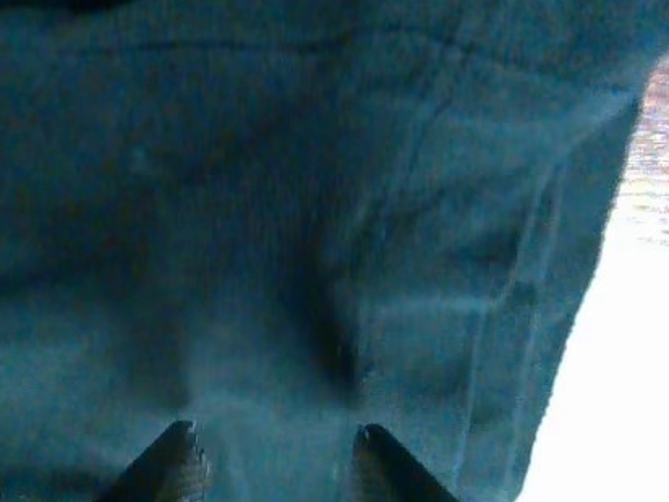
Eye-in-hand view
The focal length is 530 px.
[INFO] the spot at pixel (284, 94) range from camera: 9 centimeters
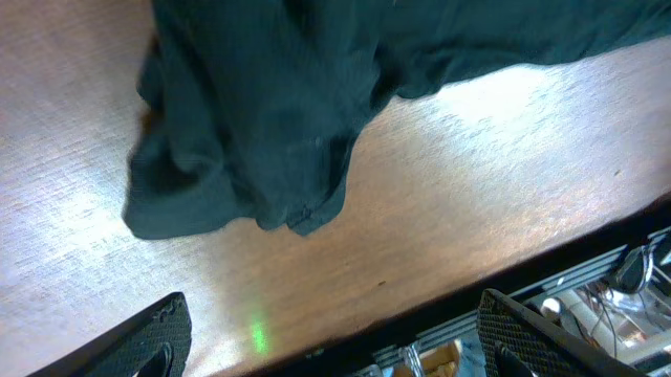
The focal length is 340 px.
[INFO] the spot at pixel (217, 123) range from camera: 13 centimeters
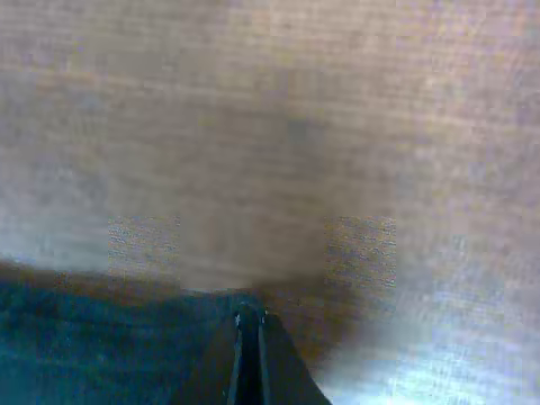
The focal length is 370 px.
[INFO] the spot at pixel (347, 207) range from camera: 10 centimeters
